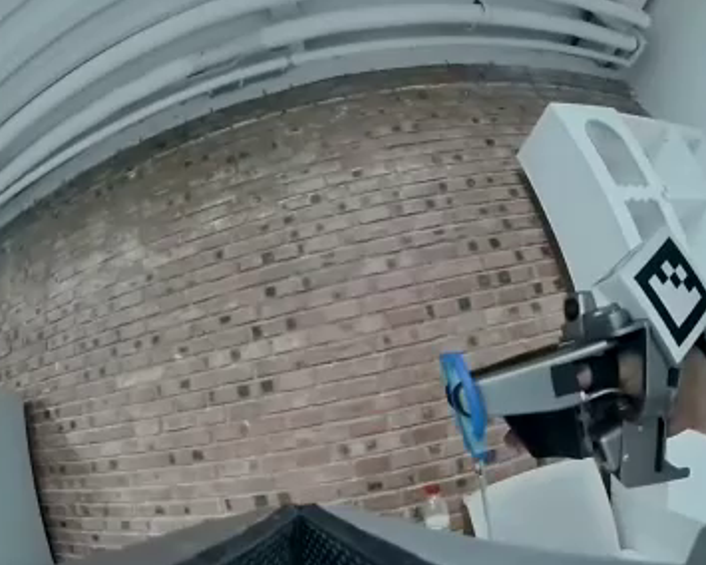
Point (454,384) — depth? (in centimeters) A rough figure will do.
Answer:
20 cm
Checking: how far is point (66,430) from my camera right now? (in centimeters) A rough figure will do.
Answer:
74 cm
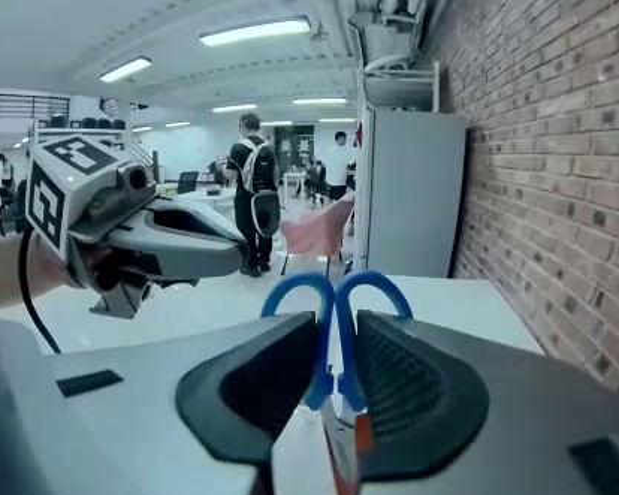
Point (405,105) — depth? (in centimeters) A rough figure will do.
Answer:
179 cm
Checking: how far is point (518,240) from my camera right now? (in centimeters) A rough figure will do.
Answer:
64 cm
